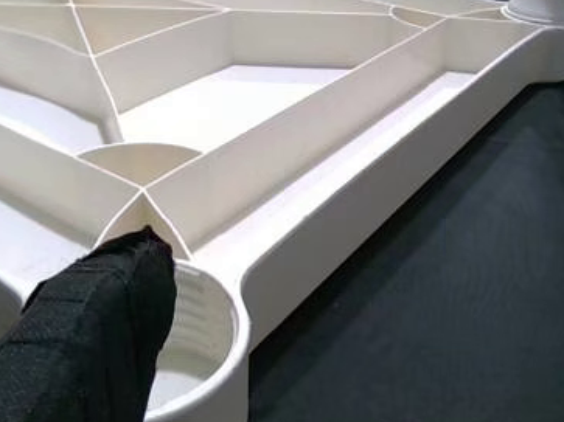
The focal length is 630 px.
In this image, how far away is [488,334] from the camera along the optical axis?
0.656 ft

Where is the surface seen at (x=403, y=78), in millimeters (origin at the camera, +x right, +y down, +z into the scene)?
(68, -74, 350)

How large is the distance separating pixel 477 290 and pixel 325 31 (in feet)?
0.746

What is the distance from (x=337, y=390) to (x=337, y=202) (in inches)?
2.33

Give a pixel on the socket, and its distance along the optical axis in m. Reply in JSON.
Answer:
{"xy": [188, 365], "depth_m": 0.177}

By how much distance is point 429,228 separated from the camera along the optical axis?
25.1cm

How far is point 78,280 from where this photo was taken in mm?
85

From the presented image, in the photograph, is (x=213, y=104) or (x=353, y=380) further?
(x=213, y=104)

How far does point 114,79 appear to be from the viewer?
334mm

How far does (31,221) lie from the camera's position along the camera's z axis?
241mm

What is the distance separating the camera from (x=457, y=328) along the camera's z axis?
8.00 inches

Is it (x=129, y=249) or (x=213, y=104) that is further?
(x=213, y=104)

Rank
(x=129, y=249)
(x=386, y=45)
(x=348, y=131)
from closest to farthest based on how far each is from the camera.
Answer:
(x=129, y=249) < (x=348, y=131) < (x=386, y=45)

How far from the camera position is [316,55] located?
1.313ft

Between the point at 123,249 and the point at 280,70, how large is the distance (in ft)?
1.048

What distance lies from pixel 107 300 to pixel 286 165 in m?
0.195

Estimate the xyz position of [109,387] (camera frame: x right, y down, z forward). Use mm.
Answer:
(-21, 22, 81)

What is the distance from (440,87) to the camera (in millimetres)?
371
